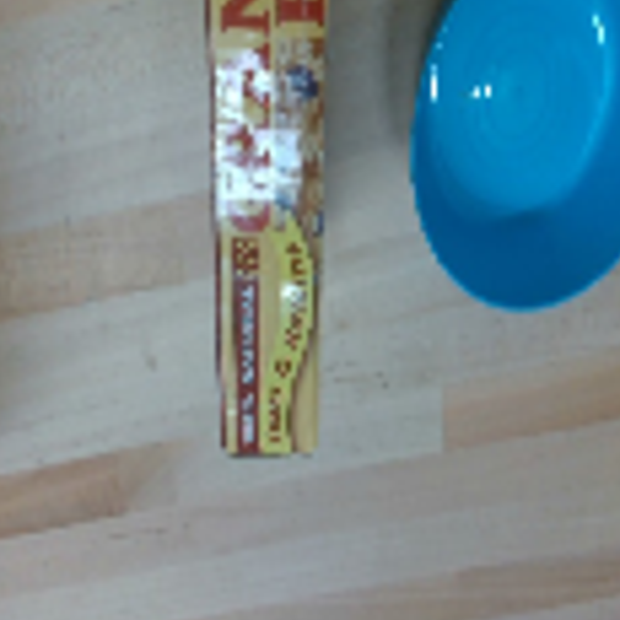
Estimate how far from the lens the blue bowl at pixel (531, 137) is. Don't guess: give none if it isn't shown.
around 334 millimeters
